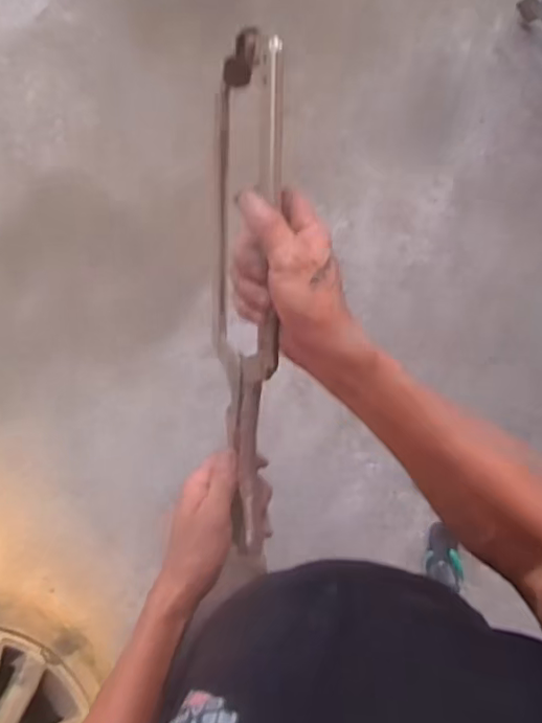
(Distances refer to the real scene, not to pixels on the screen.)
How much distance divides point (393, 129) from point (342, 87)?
201 mm

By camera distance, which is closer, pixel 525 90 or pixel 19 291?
pixel 19 291

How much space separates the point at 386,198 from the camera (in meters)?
1.657

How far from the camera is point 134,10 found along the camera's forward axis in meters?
1.780

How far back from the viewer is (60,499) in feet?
4.708

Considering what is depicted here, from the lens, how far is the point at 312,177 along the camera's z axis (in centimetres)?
165.7

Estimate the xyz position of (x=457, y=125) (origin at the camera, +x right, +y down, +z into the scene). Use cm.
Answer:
(52.6, -66.6, 169.7)

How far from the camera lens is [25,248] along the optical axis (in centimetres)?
158.7

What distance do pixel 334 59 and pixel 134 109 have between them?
0.600 m

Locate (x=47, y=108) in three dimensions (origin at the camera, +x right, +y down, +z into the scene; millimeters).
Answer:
(-630, -713, 1672)

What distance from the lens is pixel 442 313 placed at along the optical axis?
153.2cm

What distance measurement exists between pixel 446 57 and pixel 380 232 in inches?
22.47

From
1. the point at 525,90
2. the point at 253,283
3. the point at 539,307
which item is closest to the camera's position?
the point at 253,283

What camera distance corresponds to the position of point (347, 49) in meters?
1.764

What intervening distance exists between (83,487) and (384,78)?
141.6 centimetres

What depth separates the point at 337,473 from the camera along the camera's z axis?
144.6 cm

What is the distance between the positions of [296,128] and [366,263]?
44.0cm

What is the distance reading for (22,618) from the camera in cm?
112.6

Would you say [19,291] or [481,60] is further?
[481,60]

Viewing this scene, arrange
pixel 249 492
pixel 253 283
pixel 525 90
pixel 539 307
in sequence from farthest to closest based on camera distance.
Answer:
pixel 525 90
pixel 539 307
pixel 249 492
pixel 253 283

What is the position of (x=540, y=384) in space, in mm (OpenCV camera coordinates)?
(686, 60, 1514)

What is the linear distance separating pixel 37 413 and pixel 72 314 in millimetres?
280

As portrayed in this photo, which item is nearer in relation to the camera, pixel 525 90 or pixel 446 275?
pixel 446 275
